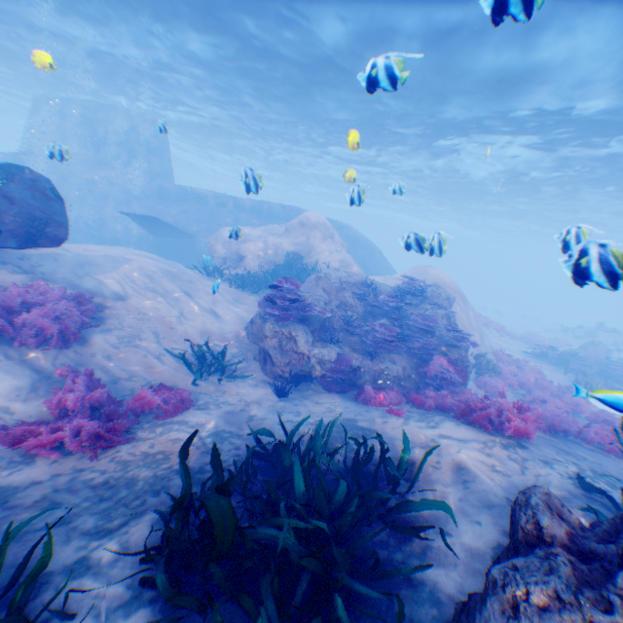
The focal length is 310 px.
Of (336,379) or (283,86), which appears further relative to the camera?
(283,86)

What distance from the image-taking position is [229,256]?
16.3 m

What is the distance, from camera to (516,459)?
5152mm

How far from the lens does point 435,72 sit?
46.8 feet

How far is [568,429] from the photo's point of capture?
781cm

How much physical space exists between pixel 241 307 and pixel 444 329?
7675 millimetres

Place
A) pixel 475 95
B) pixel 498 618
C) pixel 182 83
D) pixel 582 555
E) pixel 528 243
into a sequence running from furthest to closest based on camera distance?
pixel 528 243, pixel 182 83, pixel 475 95, pixel 582 555, pixel 498 618

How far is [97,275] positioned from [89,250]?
94.6 inches

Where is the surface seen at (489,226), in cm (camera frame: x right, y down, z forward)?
(2780, -1333, 4875)

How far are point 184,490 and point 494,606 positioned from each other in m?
2.84

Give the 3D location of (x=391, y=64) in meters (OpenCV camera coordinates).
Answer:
(1.04, -3.21, 4.05)

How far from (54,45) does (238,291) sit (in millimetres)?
20355

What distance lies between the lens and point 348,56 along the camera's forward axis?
14.4 metres

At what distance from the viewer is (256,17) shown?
13023 millimetres

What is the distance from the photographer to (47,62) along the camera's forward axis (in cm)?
681

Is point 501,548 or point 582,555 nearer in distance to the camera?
point 582,555

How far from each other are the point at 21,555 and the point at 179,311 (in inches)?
296

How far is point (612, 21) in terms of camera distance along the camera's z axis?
9984 mm

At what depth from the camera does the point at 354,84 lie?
1656cm

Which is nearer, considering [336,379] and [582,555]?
[582,555]

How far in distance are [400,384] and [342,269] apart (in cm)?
801

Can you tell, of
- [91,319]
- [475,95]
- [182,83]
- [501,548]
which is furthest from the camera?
[182,83]

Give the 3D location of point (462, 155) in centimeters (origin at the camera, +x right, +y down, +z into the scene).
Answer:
(1121, -1158, 2308)
